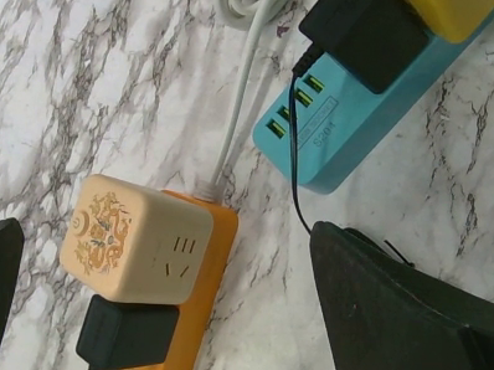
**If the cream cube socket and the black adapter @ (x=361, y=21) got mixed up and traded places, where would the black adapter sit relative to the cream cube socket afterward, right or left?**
Left

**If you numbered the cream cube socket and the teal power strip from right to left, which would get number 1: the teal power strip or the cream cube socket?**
The teal power strip

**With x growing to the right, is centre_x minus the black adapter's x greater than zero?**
No

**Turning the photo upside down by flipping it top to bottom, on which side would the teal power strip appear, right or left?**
Right

